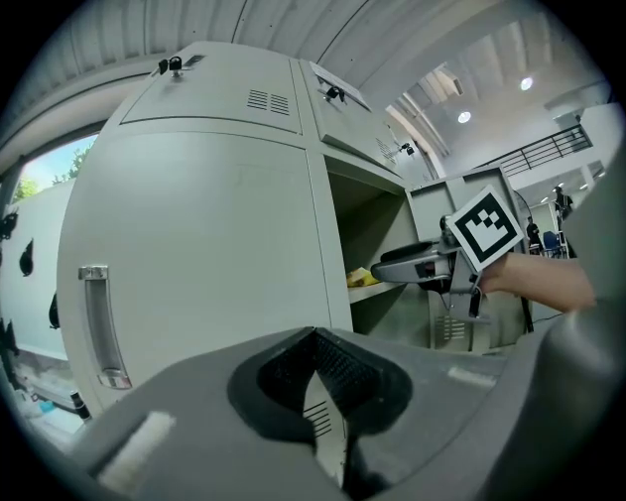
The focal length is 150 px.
Q: Could you work out the distance between pixel (382, 331) and the packet at (360, 279)? I need it in inches.
A: 10.7
Q: I'd like the distance from the camera to the packet at (360, 279). I need it in inches.
A: 10.6
Q: I need to know which of pixel (294, 310) and pixel (428, 189) is farther from the camera.
A: pixel (428, 189)
